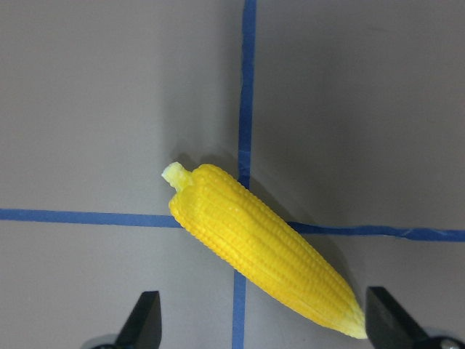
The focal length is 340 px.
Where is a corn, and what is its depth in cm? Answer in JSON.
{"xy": [215, 209], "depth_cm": 22.5}
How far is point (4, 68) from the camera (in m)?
0.26
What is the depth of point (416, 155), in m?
0.27
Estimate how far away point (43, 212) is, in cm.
27.9
